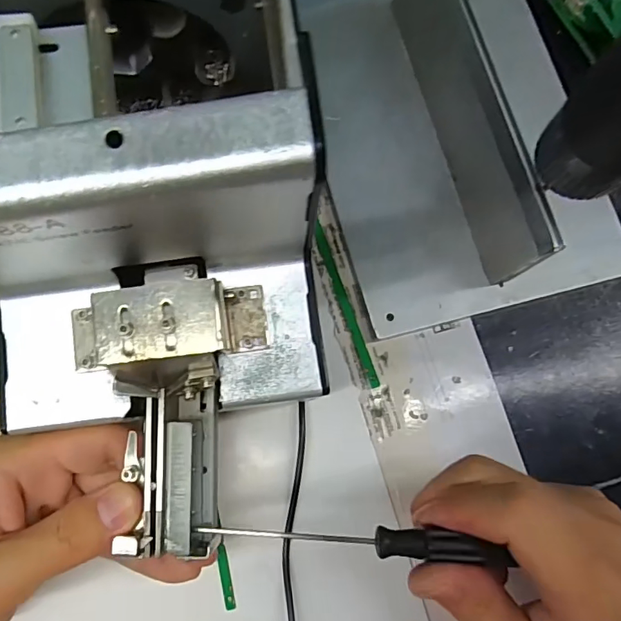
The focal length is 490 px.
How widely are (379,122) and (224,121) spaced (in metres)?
0.18

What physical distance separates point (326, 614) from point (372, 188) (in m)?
0.22

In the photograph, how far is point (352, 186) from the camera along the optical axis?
0.28 m

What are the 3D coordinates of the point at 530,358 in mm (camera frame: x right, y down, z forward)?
(113, 26, 274)

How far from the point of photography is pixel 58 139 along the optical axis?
0.413 feet

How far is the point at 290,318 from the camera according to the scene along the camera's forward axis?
0.19 metres

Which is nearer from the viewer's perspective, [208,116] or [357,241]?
[208,116]

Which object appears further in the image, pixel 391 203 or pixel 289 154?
pixel 391 203

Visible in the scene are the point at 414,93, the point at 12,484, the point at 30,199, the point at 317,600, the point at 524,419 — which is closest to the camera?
the point at 30,199

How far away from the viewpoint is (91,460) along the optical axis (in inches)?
7.69

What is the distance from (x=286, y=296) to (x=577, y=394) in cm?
17.4

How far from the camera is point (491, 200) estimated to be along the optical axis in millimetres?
253

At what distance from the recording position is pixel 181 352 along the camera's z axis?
160 mm

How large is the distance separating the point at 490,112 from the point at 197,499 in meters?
0.21

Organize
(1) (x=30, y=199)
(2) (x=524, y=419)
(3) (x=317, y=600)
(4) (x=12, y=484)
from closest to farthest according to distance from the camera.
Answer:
(1) (x=30, y=199), (4) (x=12, y=484), (3) (x=317, y=600), (2) (x=524, y=419)

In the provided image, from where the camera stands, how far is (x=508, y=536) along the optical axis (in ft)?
0.56

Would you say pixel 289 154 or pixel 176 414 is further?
pixel 176 414

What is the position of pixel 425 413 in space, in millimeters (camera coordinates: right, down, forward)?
(58, 54, 264)

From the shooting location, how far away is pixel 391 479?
0.834ft

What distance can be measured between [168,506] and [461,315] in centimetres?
17.4

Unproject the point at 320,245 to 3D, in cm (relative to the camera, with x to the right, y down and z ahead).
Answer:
(0.4, -3.6, 28.0)

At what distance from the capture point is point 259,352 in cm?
18.6

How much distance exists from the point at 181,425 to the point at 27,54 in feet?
0.45
